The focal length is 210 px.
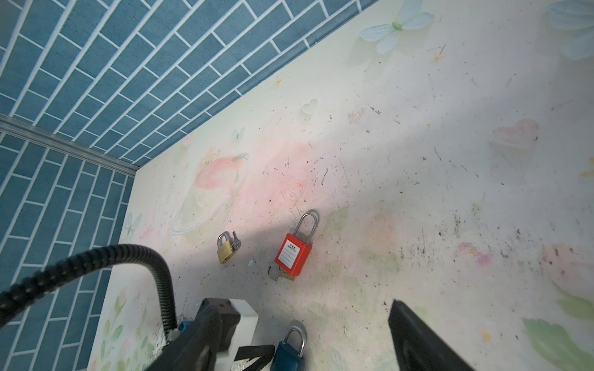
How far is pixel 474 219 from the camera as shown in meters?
0.223

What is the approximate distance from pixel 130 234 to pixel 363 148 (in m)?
0.734

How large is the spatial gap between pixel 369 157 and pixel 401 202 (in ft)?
0.253

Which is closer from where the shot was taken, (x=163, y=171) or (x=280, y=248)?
(x=280, y=248)

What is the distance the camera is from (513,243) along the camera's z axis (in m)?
0.202

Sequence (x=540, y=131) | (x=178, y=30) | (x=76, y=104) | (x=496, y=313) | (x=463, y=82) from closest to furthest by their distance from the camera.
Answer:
(x=496, y=313) < (x=540, y=131) < (x=463, y=82) < (x=178, y=30) < (x=76, y=104)

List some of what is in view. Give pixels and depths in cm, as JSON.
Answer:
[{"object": "small silver key", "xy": [235, 245], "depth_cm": 39.0}]

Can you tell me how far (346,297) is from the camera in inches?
10.45

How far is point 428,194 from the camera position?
0.829ft

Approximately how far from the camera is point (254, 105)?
1.647 feet

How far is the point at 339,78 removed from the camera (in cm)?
38.6

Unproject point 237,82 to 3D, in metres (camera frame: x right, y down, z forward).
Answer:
(-0.172, -0.277, 0.552)

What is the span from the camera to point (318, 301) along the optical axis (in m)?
0.282

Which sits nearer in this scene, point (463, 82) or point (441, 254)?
point (441, 254)

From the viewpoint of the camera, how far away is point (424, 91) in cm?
29.4

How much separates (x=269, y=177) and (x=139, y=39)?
399mm

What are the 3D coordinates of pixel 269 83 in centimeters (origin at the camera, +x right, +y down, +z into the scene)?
(-7.7, -24.6, 49.8)

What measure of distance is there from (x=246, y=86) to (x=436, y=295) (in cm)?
58.5
